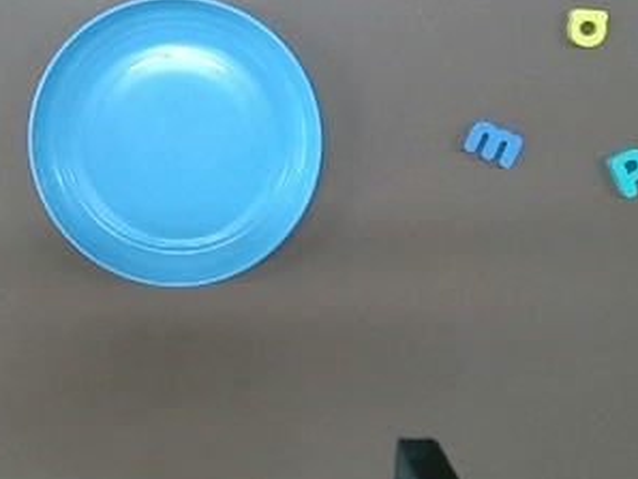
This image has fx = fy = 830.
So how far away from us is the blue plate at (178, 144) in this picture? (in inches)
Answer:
The blue plate at (178, 144) sits 22.2 inches from the camera.
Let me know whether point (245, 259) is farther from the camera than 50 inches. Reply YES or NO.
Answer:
NO
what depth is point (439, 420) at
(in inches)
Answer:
From the viewpoint of this photo, point (439, 420) is 25.1 inches away.
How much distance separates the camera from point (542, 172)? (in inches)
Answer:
By my estimate, point (542, 172) is 23.7 inches from the camera.
